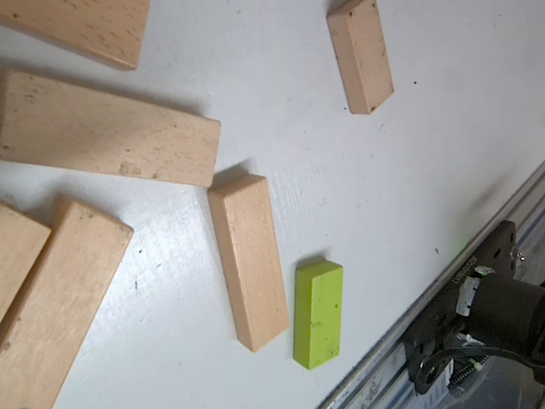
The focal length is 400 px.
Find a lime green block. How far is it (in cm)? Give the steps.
Location: (322, 277)
Opposite edges: (315, 367), (320, 262)
Apparent size = sqrt((320 - 315)^2 + (367 - 262)^2) = 105 px
Real size ≈ 6.3 cm
Distance from the camera = focal length * real size / apparent size = 400 * 6.3 / 105 = 24.0 cm
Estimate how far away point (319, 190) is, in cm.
25.1
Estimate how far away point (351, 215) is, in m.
0.27
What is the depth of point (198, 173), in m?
0.18
